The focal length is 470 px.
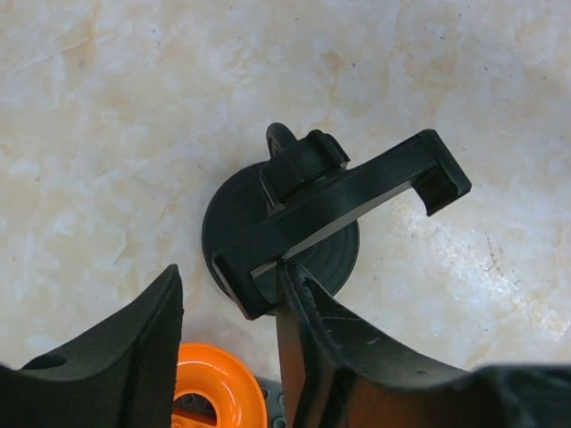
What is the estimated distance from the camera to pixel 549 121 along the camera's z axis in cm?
37.3

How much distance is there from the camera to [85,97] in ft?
1.20

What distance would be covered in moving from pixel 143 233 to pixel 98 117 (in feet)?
0.34

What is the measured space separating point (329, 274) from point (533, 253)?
0.481 ft

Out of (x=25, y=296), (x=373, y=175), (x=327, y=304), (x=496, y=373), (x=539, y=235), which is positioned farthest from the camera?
(x=539, y=235)

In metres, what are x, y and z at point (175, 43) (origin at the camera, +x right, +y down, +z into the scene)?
(-0.090, -0.140, 0.376)

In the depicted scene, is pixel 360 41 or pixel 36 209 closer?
pixel 36 209

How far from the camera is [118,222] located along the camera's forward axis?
13.61 inches

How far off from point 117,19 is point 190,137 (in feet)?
0.41

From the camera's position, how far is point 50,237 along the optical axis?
341 mm

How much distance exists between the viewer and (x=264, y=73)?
1.225ft

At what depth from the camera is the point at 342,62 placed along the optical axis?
1.237 ft

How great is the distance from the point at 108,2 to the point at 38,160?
14.7 centimetres

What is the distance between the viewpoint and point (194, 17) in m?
0.38

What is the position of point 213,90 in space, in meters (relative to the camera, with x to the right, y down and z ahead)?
(-0.058, -0.098, 0.369)

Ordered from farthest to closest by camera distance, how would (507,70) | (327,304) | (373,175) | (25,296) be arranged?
(507,70), (25,296), (373,175), (327,304)

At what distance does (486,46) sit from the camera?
383 mm

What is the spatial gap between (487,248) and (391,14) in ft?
0.65

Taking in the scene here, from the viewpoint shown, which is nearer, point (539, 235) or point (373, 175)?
point (373, 175)

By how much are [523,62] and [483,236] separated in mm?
142

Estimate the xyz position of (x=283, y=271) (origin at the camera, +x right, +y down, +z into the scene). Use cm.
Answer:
(-0.1, 1.6, 13.3)

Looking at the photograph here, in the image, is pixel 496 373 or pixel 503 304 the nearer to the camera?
pixel 496 373

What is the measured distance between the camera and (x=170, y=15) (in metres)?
0.38
